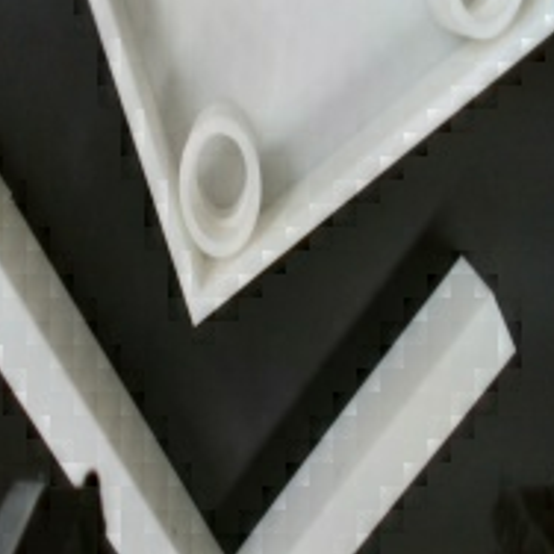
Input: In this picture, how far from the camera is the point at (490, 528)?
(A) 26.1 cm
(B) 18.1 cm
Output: (A) 26.1 cm
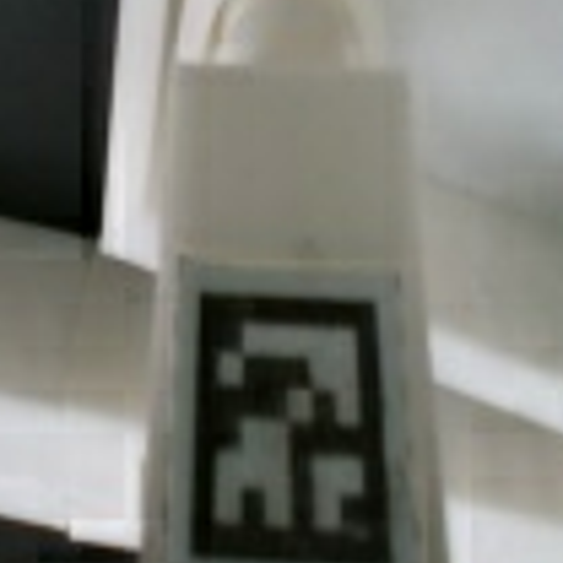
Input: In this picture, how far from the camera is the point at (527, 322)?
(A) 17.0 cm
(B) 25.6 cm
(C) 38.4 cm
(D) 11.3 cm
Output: (A) 17.0 cm
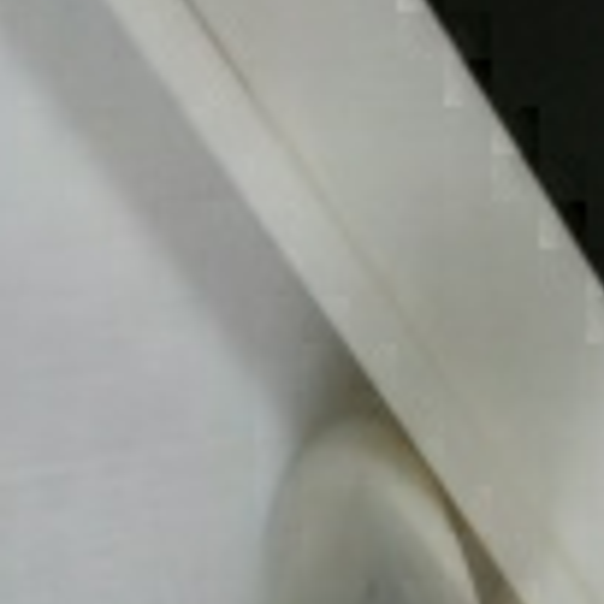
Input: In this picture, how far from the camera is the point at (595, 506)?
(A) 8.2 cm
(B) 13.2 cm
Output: (B) 13.2 cm
